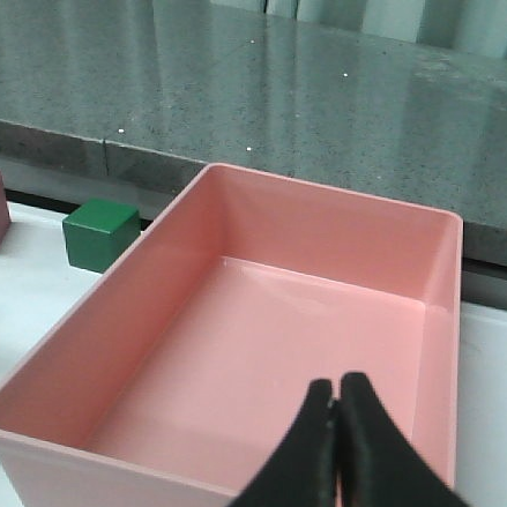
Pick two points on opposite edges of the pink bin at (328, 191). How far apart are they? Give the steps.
Physical size ≈ 25.2 cm
Edges: (28, 354), (458, 367)
Size in the image = √((458 - 28)² + (367 - 354)²) = 430 px
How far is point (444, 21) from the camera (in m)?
1.07
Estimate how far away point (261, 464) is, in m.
0.39
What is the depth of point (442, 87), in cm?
86.1
